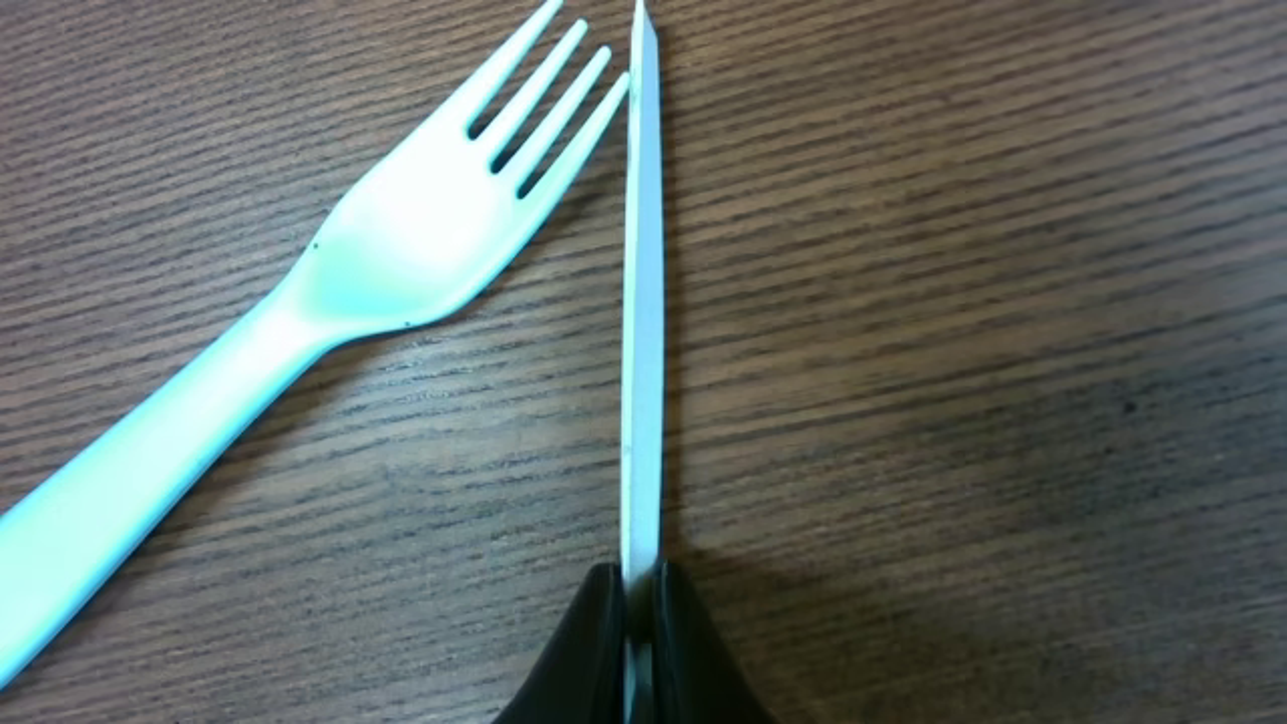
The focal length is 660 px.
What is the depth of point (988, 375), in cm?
9.5
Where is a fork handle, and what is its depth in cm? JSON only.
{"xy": [73, 529], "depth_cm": 10.4}
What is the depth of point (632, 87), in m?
0.099
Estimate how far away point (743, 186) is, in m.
0.099
